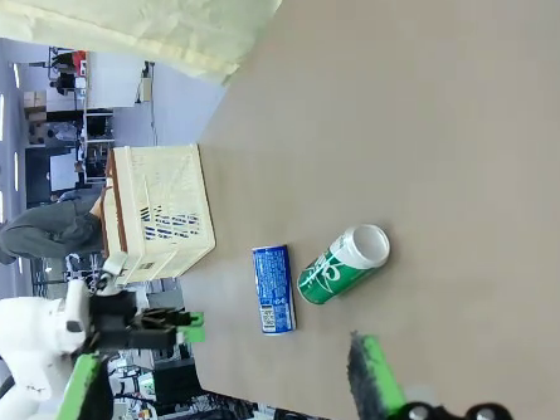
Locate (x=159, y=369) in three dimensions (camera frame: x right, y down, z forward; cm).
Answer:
(-80.8, 108.1, 286.3)

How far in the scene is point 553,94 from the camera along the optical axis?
0.952ft

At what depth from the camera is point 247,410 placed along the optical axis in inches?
121.26

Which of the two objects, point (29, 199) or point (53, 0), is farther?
point (29, 199)

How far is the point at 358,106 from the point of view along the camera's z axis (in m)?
0.51

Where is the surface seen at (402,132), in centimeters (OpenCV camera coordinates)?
(12.5, -7.9, 44.6)

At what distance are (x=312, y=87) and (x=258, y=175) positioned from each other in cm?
21.7

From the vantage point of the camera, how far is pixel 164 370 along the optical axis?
2845 millimetres

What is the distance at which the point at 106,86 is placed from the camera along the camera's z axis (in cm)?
368.2

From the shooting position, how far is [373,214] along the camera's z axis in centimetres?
49.9

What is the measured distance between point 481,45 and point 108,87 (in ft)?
12.64

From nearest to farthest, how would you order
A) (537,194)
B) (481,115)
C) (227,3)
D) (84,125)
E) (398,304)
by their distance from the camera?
(537,194) → (481,115) → (398,304) → (227,3) → (84,125)

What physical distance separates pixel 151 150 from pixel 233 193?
24.4 centimetres

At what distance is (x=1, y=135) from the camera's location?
4469mm

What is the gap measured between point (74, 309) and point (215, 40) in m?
0.54

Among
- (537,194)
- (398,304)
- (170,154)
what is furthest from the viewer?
(170,154)

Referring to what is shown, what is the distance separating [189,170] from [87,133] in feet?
13.50

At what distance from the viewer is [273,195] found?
2.336ft

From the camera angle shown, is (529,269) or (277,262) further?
(277,262)

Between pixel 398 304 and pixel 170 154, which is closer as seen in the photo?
pixel 398 304

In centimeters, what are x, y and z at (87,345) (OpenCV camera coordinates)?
(-27.2, 19.2, 58.3)

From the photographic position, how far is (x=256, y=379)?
2.740ft

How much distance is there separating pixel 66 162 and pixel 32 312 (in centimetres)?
449.1
